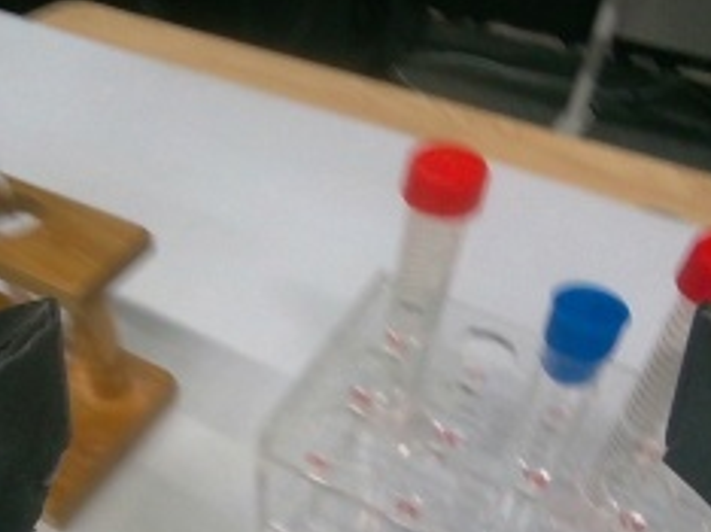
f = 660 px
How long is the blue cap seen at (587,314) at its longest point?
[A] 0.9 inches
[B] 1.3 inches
[A]

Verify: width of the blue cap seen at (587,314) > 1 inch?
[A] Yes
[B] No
[B]

